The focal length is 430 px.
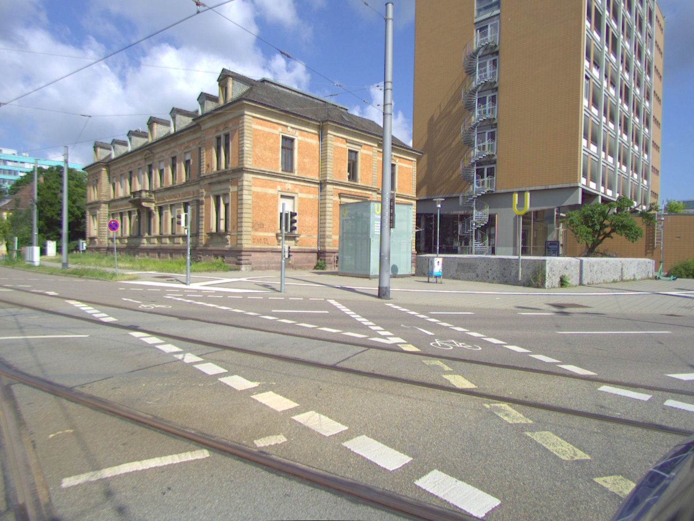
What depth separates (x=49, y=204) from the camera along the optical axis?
55948 millimetres

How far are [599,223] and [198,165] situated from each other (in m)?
33.7

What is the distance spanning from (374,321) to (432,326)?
1.26m

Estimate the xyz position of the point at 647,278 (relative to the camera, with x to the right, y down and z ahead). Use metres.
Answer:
(18.00, 1.04, 27.22)

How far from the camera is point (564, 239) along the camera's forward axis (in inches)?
1758

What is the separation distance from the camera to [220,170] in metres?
29.5

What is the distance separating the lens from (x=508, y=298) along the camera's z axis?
53.0ft

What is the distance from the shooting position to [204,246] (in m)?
31.0

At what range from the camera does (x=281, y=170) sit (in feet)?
98.6

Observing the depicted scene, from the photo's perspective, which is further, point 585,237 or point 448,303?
point 585,237

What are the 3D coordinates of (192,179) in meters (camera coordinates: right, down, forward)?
(-12.60, -6.37, 34.27)

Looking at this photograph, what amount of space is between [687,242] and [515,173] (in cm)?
1506

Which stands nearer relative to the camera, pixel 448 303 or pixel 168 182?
pixel 448 303

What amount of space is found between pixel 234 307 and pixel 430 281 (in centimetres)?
1314

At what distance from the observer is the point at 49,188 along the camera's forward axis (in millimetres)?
57419

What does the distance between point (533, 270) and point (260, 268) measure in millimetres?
16541

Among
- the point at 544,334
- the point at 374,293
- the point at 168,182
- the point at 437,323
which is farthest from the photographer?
the point at 168,182

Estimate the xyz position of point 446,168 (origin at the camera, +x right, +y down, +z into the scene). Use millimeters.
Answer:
(11062, -9917, 49086)

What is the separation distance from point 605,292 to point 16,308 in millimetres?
20565

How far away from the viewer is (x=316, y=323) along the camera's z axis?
8.85 m

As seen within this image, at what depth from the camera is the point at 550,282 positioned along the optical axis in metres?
20.7

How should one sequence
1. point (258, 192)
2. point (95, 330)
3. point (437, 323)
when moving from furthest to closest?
point (258, 192), point (437, 323), point (95, 330)
